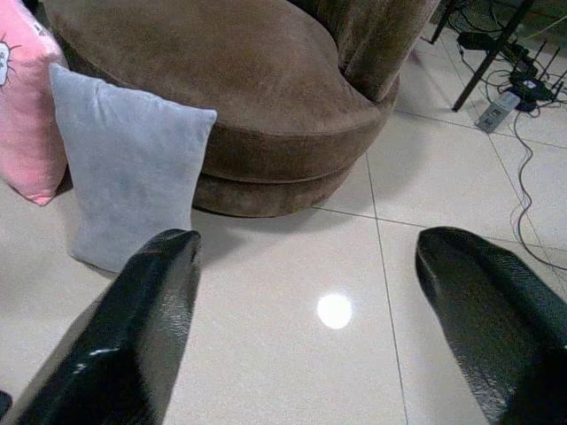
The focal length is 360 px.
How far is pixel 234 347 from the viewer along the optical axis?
2.563ft

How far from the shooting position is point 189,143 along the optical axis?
1.952ft

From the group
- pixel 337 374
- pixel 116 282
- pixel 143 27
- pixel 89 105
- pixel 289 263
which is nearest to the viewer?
pixel 116 282

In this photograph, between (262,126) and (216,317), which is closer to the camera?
(262,126)

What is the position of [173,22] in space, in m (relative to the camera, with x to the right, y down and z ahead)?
(-0.211, -0.363, 0.698)

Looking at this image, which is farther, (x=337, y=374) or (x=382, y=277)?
(x=382, y=277)

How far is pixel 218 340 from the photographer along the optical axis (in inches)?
30.81

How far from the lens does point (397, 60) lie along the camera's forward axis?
698mm

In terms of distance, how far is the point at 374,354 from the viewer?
83.5 cm

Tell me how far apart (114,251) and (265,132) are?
375 mm

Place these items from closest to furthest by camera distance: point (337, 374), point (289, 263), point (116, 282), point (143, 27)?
point (116, 282) < point (143, 27) < point (337, 374) < point (289, 263)

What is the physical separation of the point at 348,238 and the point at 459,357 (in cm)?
94.4

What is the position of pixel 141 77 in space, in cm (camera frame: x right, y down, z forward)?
(-25.2, -23.7, 64.6)

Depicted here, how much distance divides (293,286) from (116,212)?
44.8 cm

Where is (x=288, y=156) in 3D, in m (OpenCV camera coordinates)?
(0.012, -0.107, 0.725)

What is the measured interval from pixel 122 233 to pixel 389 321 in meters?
0.645

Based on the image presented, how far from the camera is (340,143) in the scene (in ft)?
2.495

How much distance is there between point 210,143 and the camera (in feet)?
2.260

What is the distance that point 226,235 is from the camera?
0.941 metres

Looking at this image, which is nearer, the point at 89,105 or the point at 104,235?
the point at 89,105

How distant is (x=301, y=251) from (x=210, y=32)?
1.826ft

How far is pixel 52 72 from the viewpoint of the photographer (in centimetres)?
58.1

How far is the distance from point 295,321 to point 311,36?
0.668m
